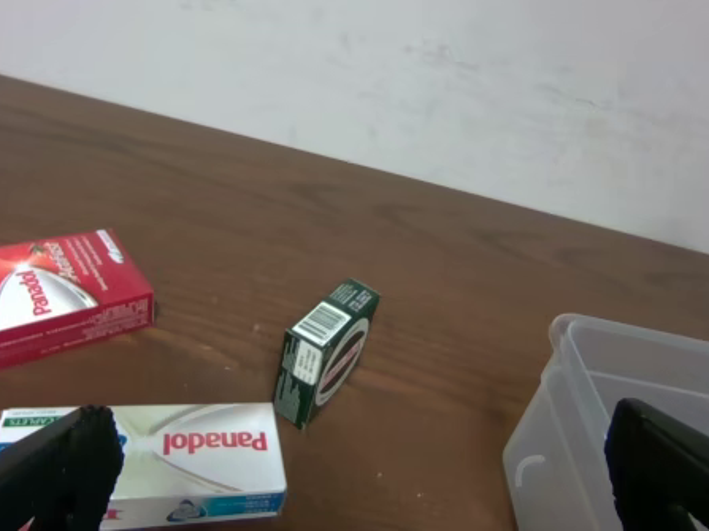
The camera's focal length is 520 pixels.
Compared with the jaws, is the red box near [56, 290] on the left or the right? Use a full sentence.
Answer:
Relative to the gripper, the red box near [56, 290] is on the left.
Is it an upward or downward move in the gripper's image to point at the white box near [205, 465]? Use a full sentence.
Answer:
To aim directly at the white box near [205, 465], the end effector must shift, in its own camera frame, down.
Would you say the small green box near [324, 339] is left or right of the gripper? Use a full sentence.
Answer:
To bring the tool in line with the small green box near [324, 339], nudge it left.
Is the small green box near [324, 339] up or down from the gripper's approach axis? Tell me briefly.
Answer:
It's down in the gripper's frame.
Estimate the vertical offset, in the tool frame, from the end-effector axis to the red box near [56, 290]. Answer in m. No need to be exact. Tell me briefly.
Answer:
It's 0.08 meters down.
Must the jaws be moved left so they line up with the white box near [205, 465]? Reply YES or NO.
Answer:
YES
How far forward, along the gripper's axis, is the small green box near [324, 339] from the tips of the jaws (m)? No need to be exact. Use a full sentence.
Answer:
Depth-wise, along the approach, the small green box near [324, 339] lies in front of the fingers by 0.14 meters.
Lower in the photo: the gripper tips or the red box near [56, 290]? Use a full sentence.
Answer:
In the photo, the gripper tips appear lower than the red box near [56, 290].
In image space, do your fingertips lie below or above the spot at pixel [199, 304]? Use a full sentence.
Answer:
The fingertips appear below the spot at pixel [199, 304] in the picture.
